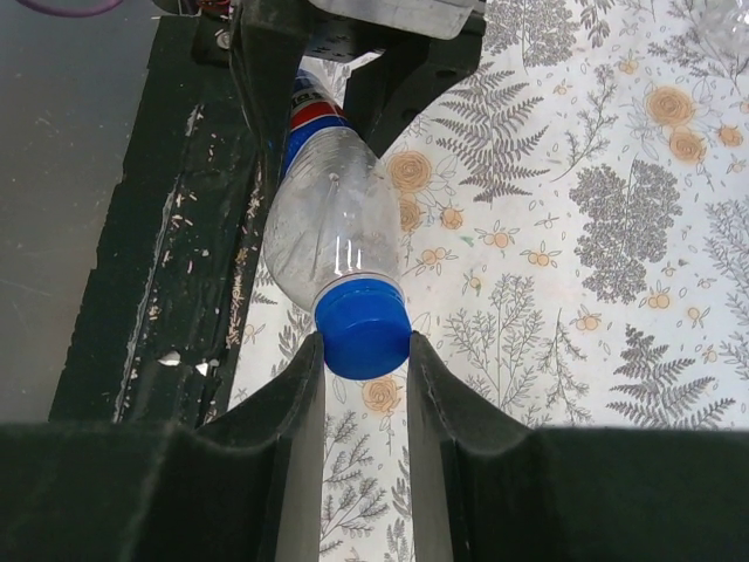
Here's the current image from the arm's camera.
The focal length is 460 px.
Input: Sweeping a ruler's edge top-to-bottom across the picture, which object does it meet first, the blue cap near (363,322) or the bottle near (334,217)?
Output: the bottle
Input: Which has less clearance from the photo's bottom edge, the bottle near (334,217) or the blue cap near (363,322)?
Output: the blue cap
